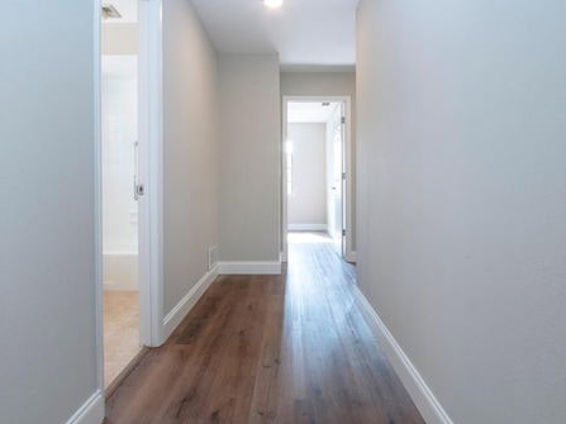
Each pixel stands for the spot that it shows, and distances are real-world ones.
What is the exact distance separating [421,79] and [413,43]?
21 centimetres

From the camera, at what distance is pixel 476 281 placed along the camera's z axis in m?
1.09

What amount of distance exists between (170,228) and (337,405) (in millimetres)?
1511

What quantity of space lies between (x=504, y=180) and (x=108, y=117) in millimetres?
3921

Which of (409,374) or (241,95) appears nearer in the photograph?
(409,374)

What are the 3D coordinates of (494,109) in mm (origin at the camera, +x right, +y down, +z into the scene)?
(548, -264, 1006)

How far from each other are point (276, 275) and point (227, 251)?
62 centimetres

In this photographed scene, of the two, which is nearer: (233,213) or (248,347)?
(248,347)

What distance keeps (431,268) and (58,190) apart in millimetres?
1314

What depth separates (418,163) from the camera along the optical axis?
1.62 meters

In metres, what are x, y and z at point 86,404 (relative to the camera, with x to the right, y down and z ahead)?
(-0.71, 0.70, 1.43)

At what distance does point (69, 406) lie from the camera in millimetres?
1318

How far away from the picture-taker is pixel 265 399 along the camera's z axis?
1.68 metres

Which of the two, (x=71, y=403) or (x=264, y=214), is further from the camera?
(x=264, y=214)

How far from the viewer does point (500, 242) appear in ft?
3.15

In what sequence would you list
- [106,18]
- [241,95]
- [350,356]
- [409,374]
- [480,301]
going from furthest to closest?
1. [241,95]
2. [106,18]
3. [350,356]
4. [409,374]
5. [480,301]

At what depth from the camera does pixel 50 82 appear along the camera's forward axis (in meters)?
1.24

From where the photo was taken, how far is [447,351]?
1291 millimetres

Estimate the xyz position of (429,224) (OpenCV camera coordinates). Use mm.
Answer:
(564, 50, 1479)

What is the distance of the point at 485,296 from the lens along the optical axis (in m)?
1.03

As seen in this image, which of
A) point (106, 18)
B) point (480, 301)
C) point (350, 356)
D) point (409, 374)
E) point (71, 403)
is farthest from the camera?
point (106, 18)

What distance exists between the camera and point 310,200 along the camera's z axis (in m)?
9.58

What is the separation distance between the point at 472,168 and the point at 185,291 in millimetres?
2325
